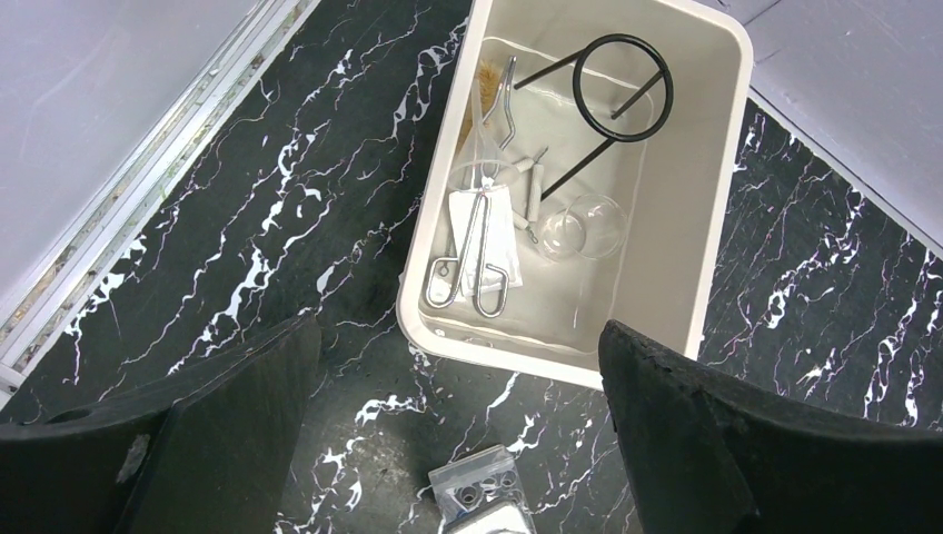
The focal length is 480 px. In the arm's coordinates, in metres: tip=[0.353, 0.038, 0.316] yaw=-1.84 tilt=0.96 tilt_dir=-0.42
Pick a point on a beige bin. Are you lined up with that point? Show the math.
Beige bin: pixel (663, 175)
Spot straight below the gripper: (406, 316)
Offset right in the picture ≈ 0.227 m
Offset up in the picture ≈ 0.119 m
Picture right, in the arm's axes = (cos(yaw), sin(yaw)) = (cos(-1.84), sin(-1.84)) = (-0.266, -0.964)
Picture up, in the arm's axes = (-sin(yaw), cos(yaw)) = (0.964, -0.266)
Move = offset right × picture right + offset up × picture up = 0.227 × (-0.266, -0.964) + 0.119 × (0.964, -0.266) = (0.054, -0.250) m
New position = tip + move = (0.353, 0.038) + (0.054, -0.250) = (0.407, -0.212) m
Length of the move = √(0.054² + (-0.250)²) = 0.256 m
Lined up (within 0.02 m)? 0.256 ≥ 0.02, so no
